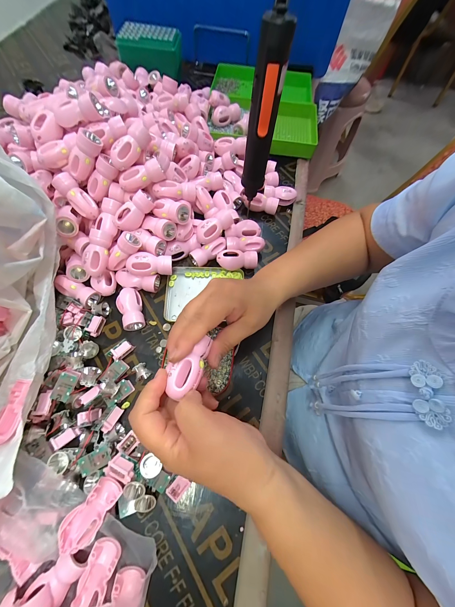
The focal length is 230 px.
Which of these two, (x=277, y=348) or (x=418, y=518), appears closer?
(x=418, y=518)

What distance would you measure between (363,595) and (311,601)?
0.040 m

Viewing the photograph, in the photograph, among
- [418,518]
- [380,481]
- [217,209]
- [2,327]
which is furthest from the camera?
[217,209]

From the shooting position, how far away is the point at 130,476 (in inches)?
9.58

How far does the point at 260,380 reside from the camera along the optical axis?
0.328 m

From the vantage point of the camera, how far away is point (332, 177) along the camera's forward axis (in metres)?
1.575

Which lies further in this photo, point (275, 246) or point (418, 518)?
point (275, 246)

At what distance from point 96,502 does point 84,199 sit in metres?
0.390

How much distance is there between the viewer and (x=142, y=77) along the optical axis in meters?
0.483

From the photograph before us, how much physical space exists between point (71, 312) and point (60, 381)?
96 mm

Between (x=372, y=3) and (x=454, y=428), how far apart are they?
1.323 m

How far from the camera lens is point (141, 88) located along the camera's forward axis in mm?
471

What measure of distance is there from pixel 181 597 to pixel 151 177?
0.514m

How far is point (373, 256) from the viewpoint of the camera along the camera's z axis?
1.116 feet

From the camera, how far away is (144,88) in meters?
0.475

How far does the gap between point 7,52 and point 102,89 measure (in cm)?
58.0

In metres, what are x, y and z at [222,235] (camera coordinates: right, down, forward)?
(-0.009, -0.118, 0.394)

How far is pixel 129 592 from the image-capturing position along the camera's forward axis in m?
0.228

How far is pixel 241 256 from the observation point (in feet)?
1.227

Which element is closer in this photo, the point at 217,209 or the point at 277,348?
the point at 277,348

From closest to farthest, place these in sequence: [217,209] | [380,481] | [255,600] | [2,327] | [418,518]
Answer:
[418,518] → [380,481] → [255,600] → [2,327] → [217,209]

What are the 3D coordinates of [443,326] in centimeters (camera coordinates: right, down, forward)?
(17.4, 1.8, 18.3)

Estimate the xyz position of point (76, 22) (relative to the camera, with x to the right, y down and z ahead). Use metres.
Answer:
(-0.465, -0.863, 0.693)
